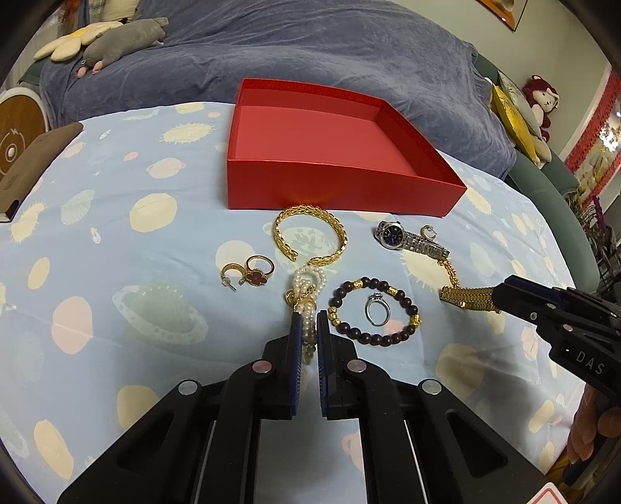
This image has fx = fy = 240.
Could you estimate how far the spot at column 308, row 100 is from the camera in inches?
13 inches
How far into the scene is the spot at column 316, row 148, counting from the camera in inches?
11 inches
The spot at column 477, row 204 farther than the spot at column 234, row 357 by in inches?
7 inches
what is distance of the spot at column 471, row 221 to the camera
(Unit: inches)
11 inches
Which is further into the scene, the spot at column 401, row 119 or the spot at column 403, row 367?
The spot at column 401, row 119
